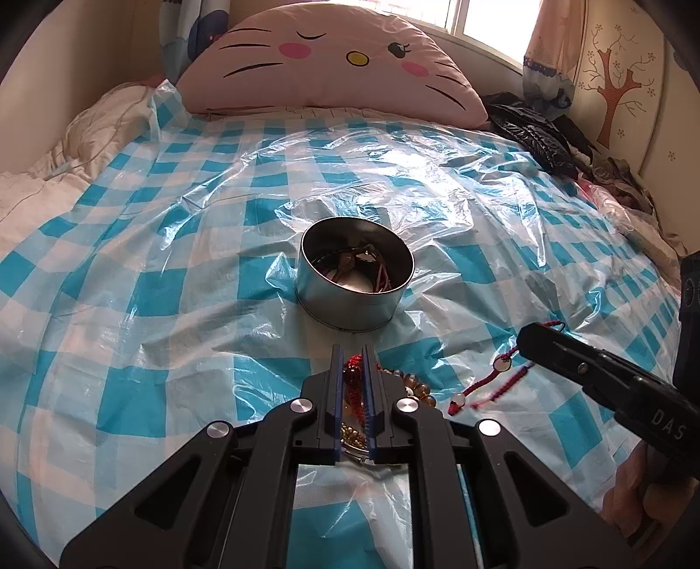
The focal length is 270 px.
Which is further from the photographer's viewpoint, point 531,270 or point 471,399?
point 531,270

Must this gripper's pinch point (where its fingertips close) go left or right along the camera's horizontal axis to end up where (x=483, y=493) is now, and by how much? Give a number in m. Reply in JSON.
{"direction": "right", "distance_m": 0.034}

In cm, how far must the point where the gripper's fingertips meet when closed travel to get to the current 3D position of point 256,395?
6.9

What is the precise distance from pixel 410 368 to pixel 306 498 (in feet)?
0.411

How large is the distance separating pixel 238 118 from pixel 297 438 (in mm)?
834

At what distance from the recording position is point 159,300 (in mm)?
198

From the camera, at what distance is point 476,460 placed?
0.057m

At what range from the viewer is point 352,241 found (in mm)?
261

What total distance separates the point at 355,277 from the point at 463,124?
2.814 feet

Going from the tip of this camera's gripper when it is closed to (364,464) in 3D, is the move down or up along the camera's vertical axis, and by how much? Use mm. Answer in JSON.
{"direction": "down", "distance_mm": 70}

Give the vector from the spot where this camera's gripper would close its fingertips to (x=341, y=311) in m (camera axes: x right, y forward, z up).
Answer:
(-0.005, 0.074, 0.015)

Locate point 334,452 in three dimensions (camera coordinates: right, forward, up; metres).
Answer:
(-0.004, 0.066, -0.047)

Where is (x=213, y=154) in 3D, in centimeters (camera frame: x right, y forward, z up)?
(-27.6, 45.8, 26.8)

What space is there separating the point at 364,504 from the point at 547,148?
3.563ft

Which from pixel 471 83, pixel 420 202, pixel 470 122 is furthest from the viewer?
pixel 471 83

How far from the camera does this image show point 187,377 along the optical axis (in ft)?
0.510

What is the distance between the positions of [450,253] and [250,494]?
295 mm

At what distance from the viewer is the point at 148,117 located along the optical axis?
38.6cm

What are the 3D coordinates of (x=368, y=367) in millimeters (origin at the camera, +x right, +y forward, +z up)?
(8, 101, -32)

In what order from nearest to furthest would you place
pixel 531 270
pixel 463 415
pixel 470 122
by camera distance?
pixel 463 415 < pixel 531 270 < pixel 470 122

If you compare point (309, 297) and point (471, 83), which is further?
point (471, 83)

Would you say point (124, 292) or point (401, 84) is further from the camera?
point (401, 84)

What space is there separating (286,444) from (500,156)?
32.34 inches

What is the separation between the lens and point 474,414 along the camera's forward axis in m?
0.162

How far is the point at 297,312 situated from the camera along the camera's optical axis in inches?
8.51

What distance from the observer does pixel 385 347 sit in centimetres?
21.1

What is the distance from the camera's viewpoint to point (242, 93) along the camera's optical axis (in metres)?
0.605
